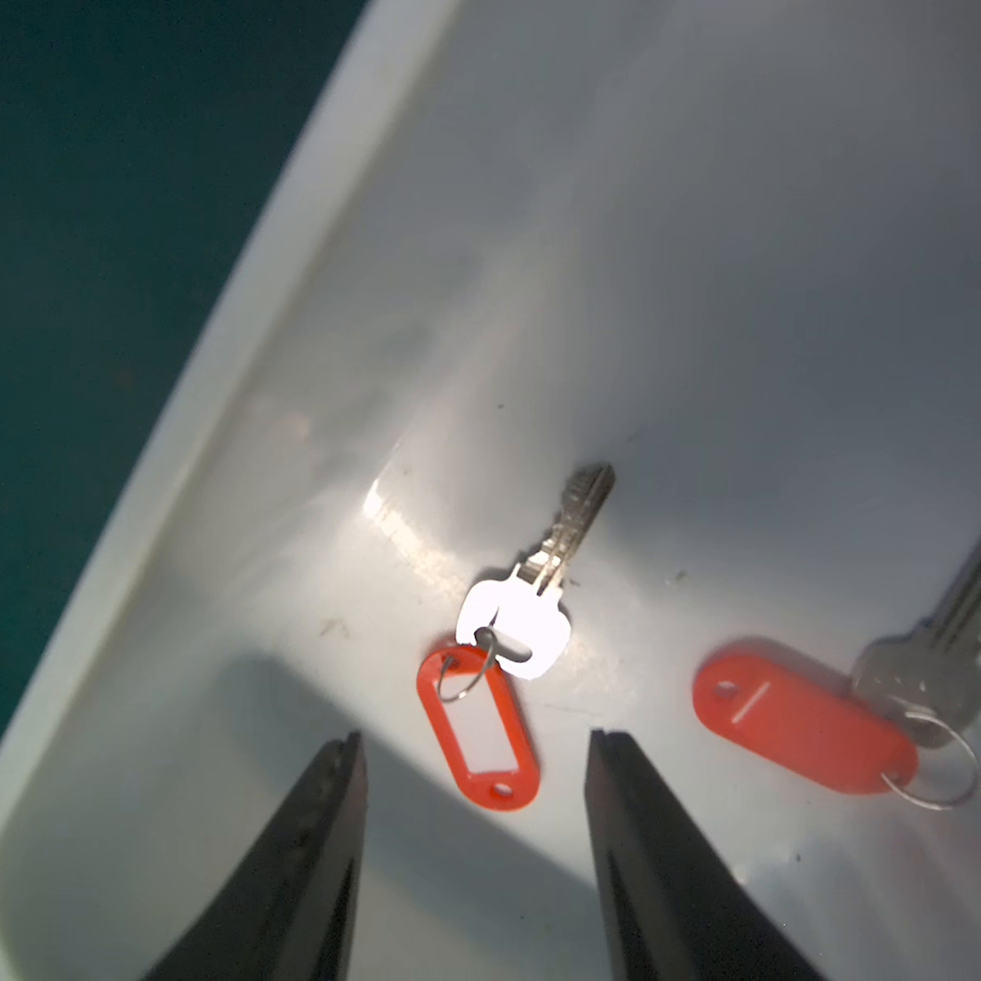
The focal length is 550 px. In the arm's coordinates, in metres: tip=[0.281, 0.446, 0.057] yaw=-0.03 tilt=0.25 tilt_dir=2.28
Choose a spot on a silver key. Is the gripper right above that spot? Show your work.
Silver key: pixel (512, 604)
Where the gripper would land: (513, 657)
Offset right in the image ≈ 0.000 m
Offset up in the image ≈ 0.013 m
Image right, in the arm's axes = (cos(yaw), sin(yaw)) = (cos(-0.03), sin(-0.03)) = (1.000, -0.030)
Image up, in the arm's axes = (-sin(yaw), cos(yaw)) = (0.030, 1.000)
Move = offset right · image right + offset up · image up = 0.000 · (1.000, -0.030) + 0.013 · (0.030, 1.000) = (0.000, 0.013) m
Target = tip + move = (0.281, 0.446) + (0.000, 0.013) = (0.281, 0.459) m
Length of the move = √(0.000² + 0.013²) = 0.013 m
Lined up (within 0.02 m)? 0.013 < 0.02, so yes
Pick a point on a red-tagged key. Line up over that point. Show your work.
Red-tagged key: pixel (763, 706)
Where the gripper would land: (513, 657)
Offset right in the image ≈ 0.056 m
Offset up in the image ≈ -0.005 m
Image right, in the arm's axes = (cos(yaw), sin(yaw)) = (cos(-0.03), sin(-0.03)) = (1.000, -0.030)
Image up, in the arm's axes = (-sin(yaw), cos(yaw)) = (0.030, 1.000)
Move = offset right · image right + offset up · image up = 0.056 · (1.000, -0.030) + (-0.005) · (0.030, 1.000) = (0.056, -0.007) m
Target = tip + move = (0.281, 0.446) + (0.056, -0.007) = (0.337, 0.439) m
Length of the move = √(0.056² + (-0.007)²) = 0.056 m
Lined up before the move (within 0.02 m)? 0.056 ≥ 0.02, so no
